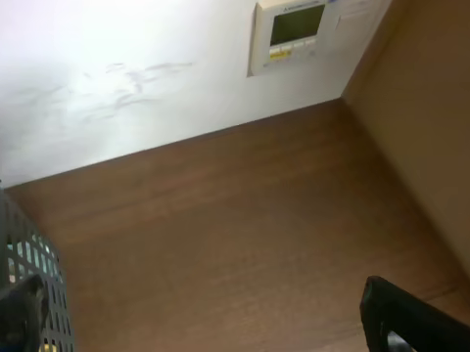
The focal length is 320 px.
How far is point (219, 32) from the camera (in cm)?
46.2
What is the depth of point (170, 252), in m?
0.532
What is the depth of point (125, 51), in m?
0.439
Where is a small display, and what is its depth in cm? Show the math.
Position in the image: (296, 24)
Opposite edges: (272, 31), (321, 19)
Span in the image = √((321 - 272)² + (31 - 19)²) = 50 px
Physical span ≈ 8.0 cm
Distance = focal length × physical span / span in the image = 320 × 8.0 / 50 = 51.2 cm
